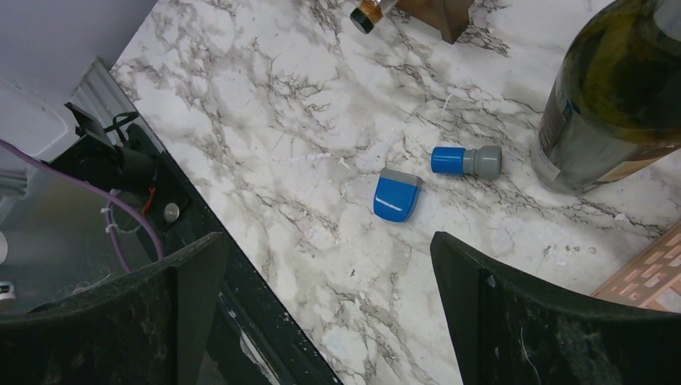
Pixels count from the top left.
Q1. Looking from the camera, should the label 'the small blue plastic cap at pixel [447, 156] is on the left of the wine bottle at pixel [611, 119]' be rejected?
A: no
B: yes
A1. A

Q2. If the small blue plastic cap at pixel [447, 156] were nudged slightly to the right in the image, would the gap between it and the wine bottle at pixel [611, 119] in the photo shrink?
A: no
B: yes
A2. B

